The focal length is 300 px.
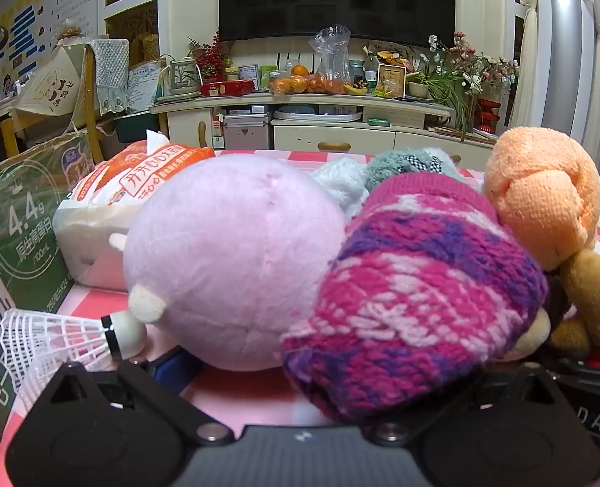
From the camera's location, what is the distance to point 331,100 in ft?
3.713

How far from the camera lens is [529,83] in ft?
2.976

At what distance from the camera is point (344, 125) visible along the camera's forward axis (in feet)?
3.867

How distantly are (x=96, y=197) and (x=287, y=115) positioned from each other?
3.884 feet

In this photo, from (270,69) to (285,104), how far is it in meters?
0.236

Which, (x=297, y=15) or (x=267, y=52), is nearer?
(x=297, y=15)

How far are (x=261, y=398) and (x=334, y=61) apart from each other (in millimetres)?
1269

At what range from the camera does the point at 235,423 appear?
0.111 m

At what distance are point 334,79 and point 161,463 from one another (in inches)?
50.85

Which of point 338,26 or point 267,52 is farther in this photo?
point 267,52

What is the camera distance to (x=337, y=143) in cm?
121.4

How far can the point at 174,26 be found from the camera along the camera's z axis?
119.5cm

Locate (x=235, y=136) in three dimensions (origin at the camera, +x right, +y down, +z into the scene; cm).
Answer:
(-27.4, -46.5, 122.7)

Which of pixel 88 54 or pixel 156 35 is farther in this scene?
pixel 156 35

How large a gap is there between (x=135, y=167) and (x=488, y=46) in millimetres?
1713

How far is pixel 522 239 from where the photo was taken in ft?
0.346

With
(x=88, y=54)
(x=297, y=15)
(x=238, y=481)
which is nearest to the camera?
(x=238, y=481)

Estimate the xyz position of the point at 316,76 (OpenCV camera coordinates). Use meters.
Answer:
(0.063, -0.690, 1.114)

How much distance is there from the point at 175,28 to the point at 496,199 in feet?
5.698

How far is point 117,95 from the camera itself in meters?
1.179

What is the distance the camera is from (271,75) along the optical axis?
1.162 metres

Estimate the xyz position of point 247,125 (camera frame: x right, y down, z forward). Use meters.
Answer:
(-0.221, -0.502, 1.197)

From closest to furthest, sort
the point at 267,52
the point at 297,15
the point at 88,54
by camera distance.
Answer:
the point at 88,54 < the point at 297,15 < the point at 267,52
